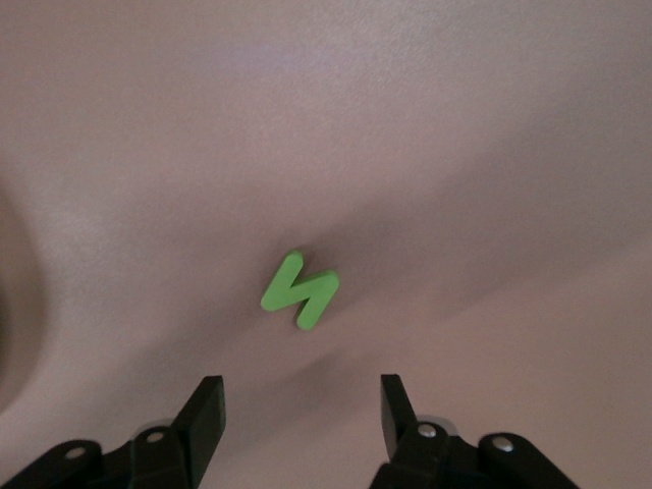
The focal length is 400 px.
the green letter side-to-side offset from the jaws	left: 0.003 m
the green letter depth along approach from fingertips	0.034 m
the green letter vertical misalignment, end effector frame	up: 0.034 m
